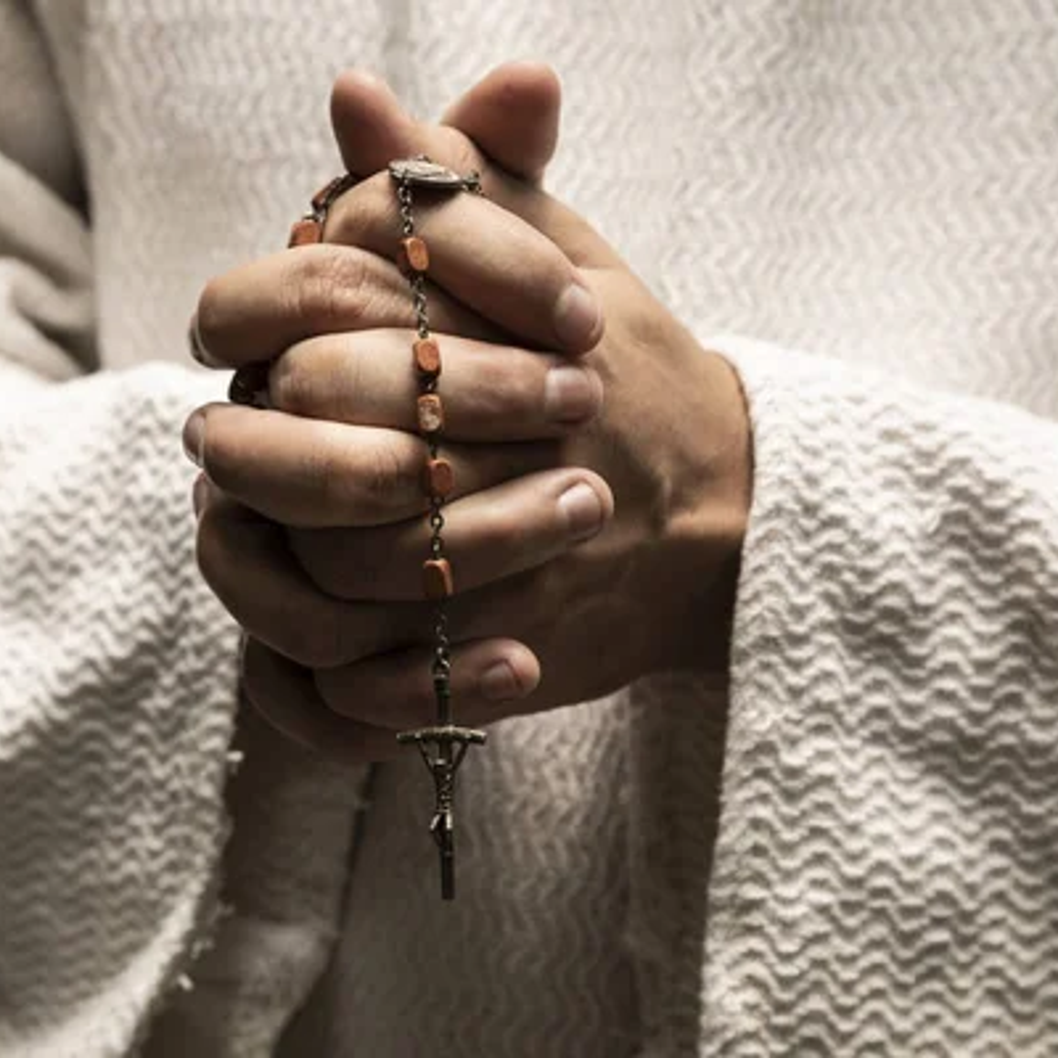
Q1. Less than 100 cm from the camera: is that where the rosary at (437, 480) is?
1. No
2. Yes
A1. 2. Yes

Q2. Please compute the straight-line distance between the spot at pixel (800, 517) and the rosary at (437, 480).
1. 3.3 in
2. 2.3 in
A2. 1. 3.3 in

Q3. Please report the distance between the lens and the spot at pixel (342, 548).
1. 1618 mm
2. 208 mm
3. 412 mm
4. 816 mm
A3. 3. 412 mm

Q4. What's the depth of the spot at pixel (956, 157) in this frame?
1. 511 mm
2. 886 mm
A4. 1. 511 mm

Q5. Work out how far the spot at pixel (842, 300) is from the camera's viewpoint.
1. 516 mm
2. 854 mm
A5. 1. 516 mm

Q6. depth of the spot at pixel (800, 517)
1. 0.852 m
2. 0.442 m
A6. 2. 0.442 m

